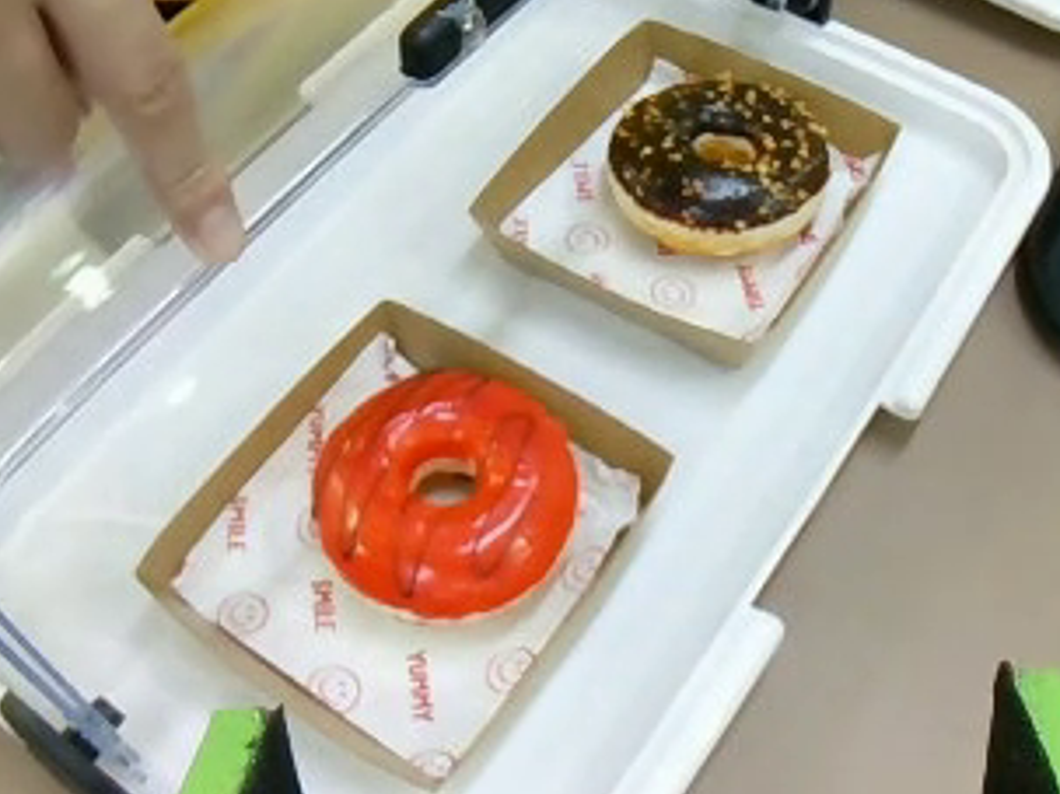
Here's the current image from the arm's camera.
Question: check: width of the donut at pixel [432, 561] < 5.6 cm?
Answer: No.

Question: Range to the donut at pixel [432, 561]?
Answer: 40.4 cm.

